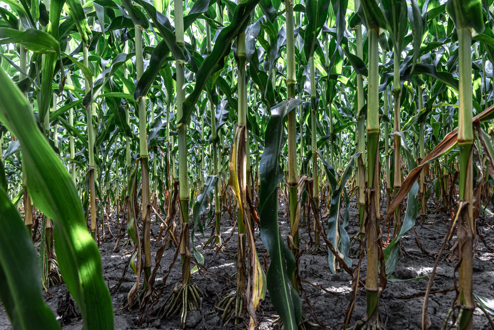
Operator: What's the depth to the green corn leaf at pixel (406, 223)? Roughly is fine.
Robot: 80 cm or so.
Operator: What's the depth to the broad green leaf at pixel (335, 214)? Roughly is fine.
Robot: 92 cm or so.
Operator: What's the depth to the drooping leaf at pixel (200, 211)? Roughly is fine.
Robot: 101 cm or so.
